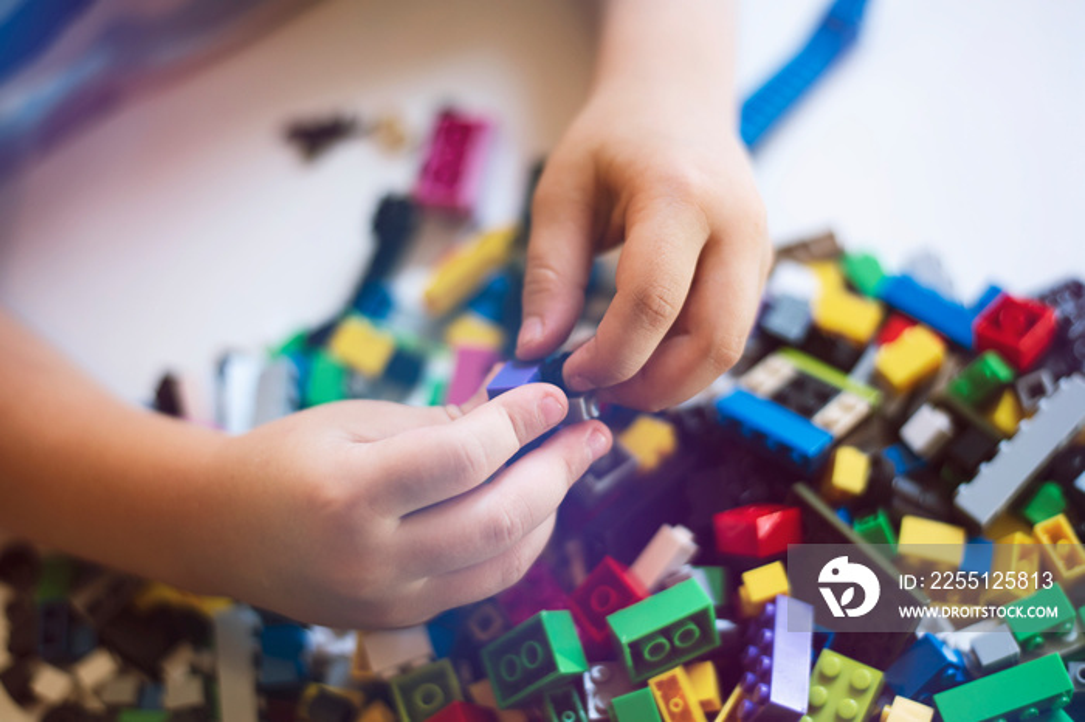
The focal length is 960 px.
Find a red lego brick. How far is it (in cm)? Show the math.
Position in the image: (454, 163)
Endpoints: (440, 208), (468, 116)
Span in the image = sqrt((468 - 440)^2 + (208 - 116)^2) = 96 px
True span ≈ 3.0 cm
Distance from the camera = focal length * true span / span in the image = 960 * 3.0 / 96 = 30.0 cm
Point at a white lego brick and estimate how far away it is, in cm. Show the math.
Position in the image: (396, 649)
Endpoints: (366, 653), (431, 645)
Span in the image = sqrt((431 - 366)^2 + (653 - 645)^2) = 65 px
True span ≈ 1.5 cm
Distance from the camera = focal length * true span / span in the image = 960 * 1.5 / 65 = 22.2 cm
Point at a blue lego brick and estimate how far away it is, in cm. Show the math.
Position in the image: (935, 307)
Endpoints: (878, 287), (974, 319)
Span in the image = sqrt((974 - 878)^2 + (319 - 287)^2) = 101 px
True span ≈ 2.6 cm
Distance from the camera = focal length * true span / span in the image = 960 * 2.6 / 101 = 24.7 cm
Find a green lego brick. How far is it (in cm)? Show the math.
Position in the image: (665, 629)
Endpoints: (619, 654), (712, 605)
Span in the image = sqrt((712 - 619)^2 + (654 - 605)^2) = 105 px
True span ≈ 2.2 cm
Distance from the camera = focal length * true span / span in the image = 960 * 2.2 / 105 = 20.1 cm
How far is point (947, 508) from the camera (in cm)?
22.5
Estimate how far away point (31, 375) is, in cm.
23.7
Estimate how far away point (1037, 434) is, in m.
0.220
